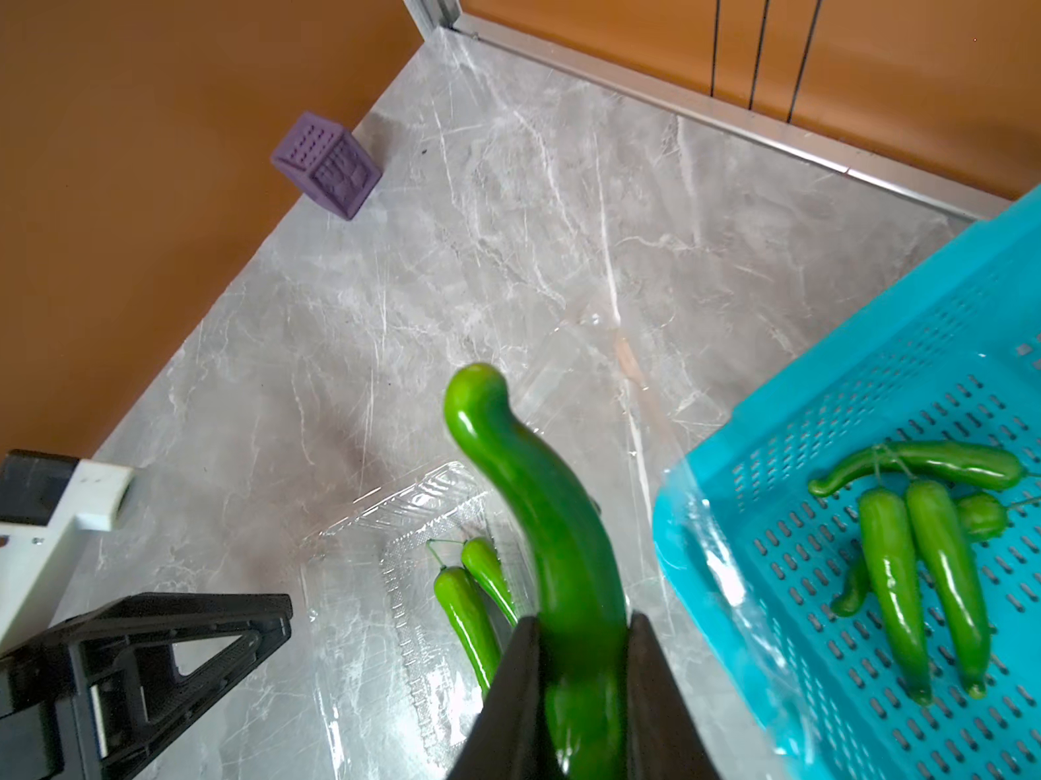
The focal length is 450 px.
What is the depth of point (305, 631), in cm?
32.0
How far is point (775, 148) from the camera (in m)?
0.352
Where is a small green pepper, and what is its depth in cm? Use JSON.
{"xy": [884, 518], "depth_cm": 22.9}
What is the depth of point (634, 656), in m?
0.080
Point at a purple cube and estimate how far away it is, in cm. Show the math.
Pixel: (321, 158)
Endpoints: (306, 193), (351, 135)
Span in the image = √((351 - 306)² + (193 - 135)²) = 73 px
True span ≈ 6.3 cm
Distance from the camera = focal length · true span / span in the image = 450 · 6.3 / 73 = 38.8 cm
